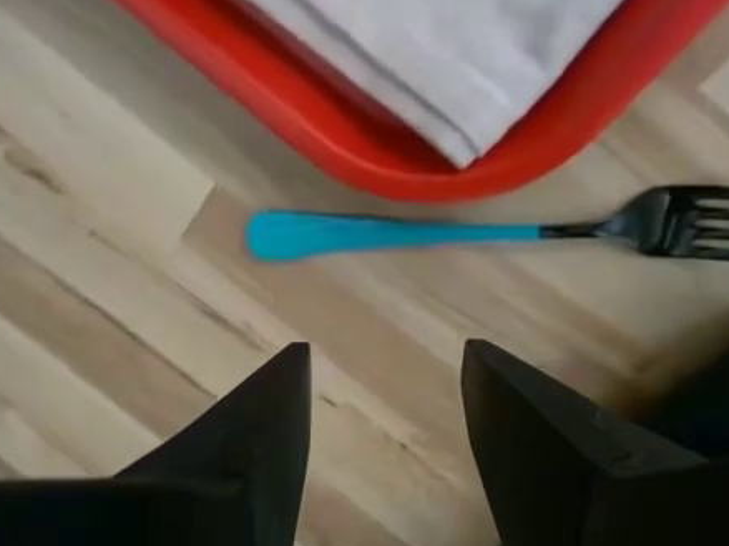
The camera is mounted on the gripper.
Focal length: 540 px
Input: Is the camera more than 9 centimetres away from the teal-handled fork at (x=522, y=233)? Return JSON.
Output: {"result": true}
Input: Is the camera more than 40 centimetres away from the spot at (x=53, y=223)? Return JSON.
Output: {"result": false}
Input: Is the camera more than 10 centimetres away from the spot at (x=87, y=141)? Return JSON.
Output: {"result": true}
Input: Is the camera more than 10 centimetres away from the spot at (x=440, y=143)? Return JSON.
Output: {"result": true}
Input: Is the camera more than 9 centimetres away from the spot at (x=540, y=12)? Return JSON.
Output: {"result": true}
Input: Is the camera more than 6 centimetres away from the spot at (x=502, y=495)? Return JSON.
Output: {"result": true}
